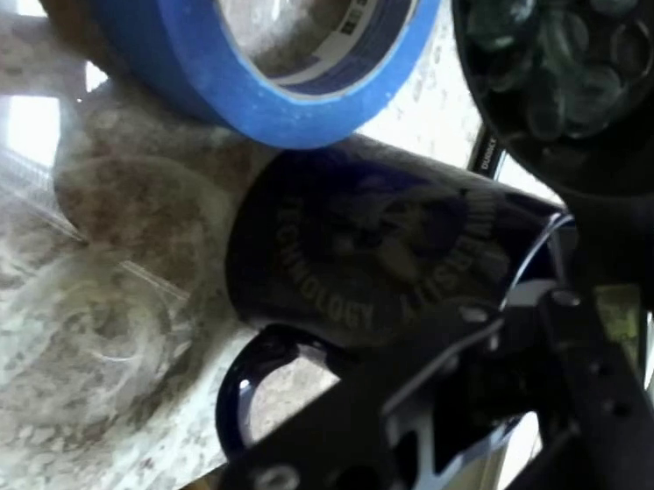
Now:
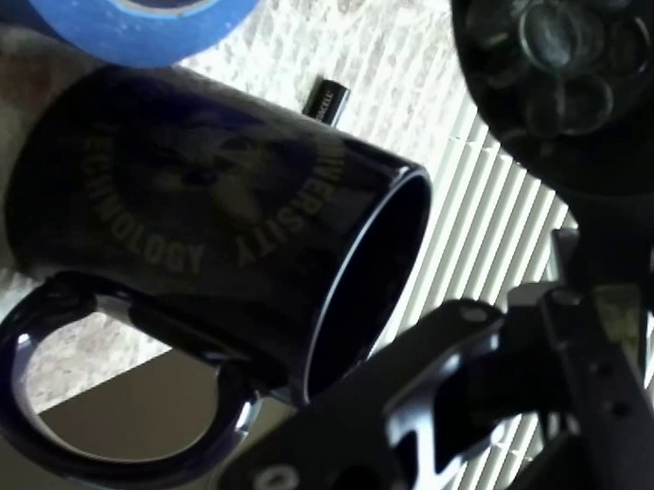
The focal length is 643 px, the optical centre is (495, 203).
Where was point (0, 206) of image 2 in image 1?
[222, 272]
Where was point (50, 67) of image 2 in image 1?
[249, 153]
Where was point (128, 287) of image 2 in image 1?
[321, 339]
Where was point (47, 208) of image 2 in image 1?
[255, 272]
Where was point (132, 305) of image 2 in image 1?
[327, 354]
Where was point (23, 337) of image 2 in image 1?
[243, 382]
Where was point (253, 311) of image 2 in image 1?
hidden
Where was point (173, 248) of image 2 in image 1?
[350, 306]
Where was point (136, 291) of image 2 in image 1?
[328, 342]
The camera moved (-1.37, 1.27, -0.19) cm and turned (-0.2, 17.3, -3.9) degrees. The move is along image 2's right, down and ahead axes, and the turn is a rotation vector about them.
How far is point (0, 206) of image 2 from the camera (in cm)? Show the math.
Same point in image 1: (222, 272)
Lens distortion: small
Without the rotation = (222, 272) rotated by (0.2, -17.3, 3.9) degrees = (-55, 254)
Parallax in x = -55 - 0 = -55 px
Pixels from centre = -55 - 495 = -550 px
Depth = (focal length * move right - pixels from centre * move ahead) / parallax = (643 * (-1.37) - (-550) * (-0.19)) / (-55) = (-880.91 - 104.5) / (-55) = -985.41 / (-55) = 17.9 cm
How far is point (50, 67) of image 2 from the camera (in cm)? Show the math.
Same point in image 1: (249, 153)
Lens distortion: small
Without the rotation = (249, 153) rotated by (0.2, -17.3, 3.9) degrees = (-6, 114)
Parallax in x = -6 - 50 = -56 px
Pixels from centre = -6 - 495 = -501 px
Depth = (focal length * move right - pixels from centre * move ahead) / parallax = (643 * (-1.37) - (-501) * (-0.19)) / (-56) = (-880.91 - 95.19) / (-56) = -976.1 / (-56) = 17.4 cm
